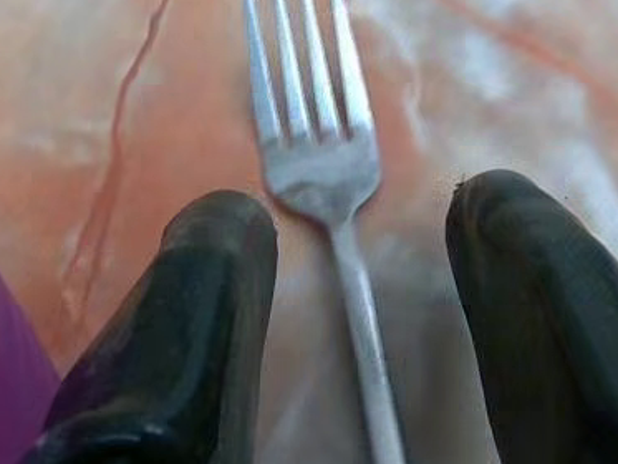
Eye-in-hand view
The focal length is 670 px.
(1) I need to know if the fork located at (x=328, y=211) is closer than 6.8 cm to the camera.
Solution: No.
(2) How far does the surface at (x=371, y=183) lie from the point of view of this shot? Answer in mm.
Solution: 125 mm.
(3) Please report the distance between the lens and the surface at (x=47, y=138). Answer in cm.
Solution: 14.8 cm.
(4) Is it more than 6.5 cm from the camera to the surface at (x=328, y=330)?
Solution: Yes.
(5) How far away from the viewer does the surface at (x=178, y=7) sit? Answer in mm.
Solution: 171 mm.
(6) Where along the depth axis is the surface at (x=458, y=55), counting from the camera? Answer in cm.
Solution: 14.8 cm.
